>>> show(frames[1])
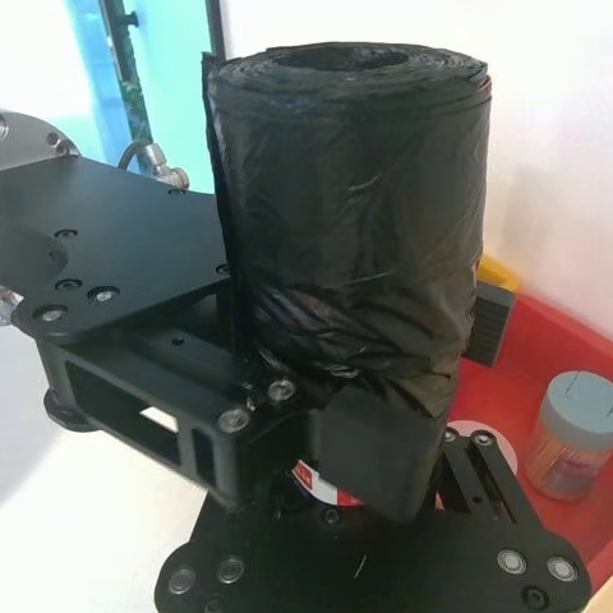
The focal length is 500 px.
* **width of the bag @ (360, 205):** 4.5 centimetres
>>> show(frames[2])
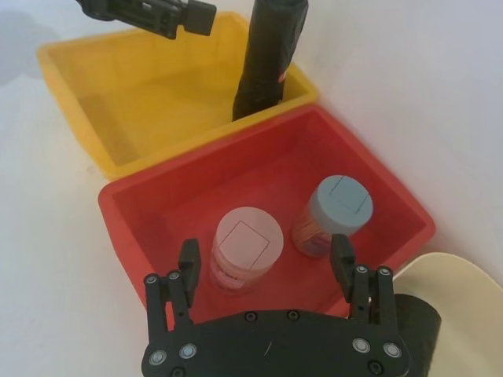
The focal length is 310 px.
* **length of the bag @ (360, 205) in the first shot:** 6.5 centimetres
